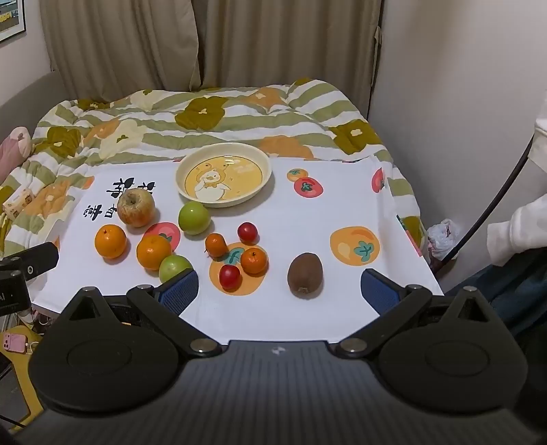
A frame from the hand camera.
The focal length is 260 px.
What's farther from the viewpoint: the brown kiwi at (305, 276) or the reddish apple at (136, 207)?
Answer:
the reddish apple
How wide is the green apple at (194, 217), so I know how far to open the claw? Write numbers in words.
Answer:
five centimetres
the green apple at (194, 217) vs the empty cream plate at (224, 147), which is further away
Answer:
the empty cream plate
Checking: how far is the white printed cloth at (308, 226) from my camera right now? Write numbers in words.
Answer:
forty-four centimetres
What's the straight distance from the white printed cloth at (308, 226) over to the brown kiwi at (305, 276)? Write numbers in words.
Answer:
twelve centimetres
